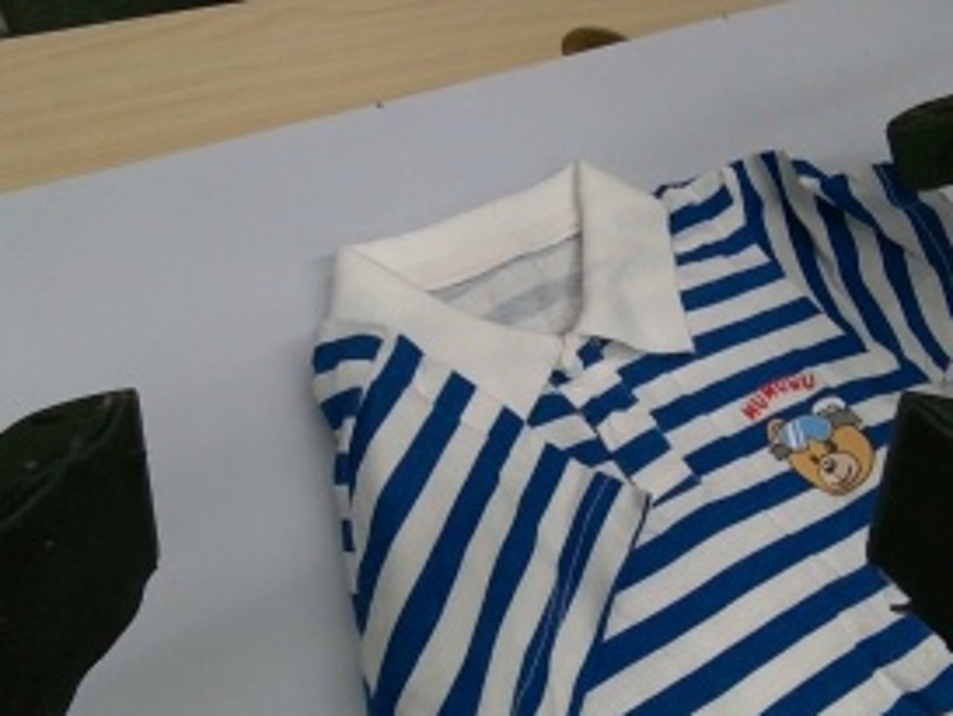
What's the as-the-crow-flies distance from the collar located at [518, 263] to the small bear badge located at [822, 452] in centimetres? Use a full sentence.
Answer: The actual distance between the collar located at [518, 263] and the small bear badge located at [822, 452] is close to 12.6 centimetres.
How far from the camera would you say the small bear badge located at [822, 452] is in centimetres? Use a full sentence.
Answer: The small bear badge located at [822, 452] is at a depth of 26.6 centimetres.
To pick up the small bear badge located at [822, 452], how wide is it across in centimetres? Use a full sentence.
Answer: Side to side, the width of the small bear badge located at [822, 452] is about 3.1 centimetres.
